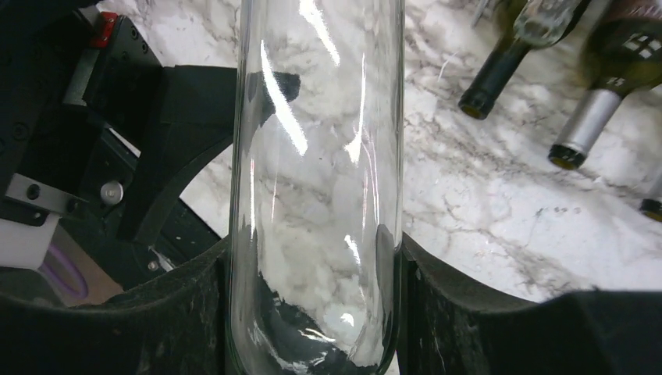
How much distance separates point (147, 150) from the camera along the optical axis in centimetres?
17.9

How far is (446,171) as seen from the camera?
35.8 centimetres

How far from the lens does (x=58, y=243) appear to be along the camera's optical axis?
1.355 feet

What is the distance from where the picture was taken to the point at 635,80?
283 millimetres

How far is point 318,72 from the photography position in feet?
0.343

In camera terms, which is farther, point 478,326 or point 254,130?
point 254,130

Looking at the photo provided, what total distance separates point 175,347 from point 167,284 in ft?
0.062

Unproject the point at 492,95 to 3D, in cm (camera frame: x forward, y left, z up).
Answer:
(30.3, -14.3, 8.4)

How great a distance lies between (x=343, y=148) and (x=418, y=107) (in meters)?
0.287

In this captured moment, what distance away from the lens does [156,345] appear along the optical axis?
2.44 inches

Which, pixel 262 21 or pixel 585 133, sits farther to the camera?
pixel 585 133

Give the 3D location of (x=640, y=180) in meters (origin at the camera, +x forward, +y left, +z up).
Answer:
(0.332, -0.305, 0.009)

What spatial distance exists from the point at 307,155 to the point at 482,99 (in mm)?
256

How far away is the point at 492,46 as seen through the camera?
0.358 metres

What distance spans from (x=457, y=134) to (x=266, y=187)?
0.994ft

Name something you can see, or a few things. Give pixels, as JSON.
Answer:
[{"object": "glass", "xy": [317, 195]}]

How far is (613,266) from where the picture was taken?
13.02 inches

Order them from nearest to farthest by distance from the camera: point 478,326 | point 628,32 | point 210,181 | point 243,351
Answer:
point 478,326 → point 243,351 → point 628,32 → point 210,181
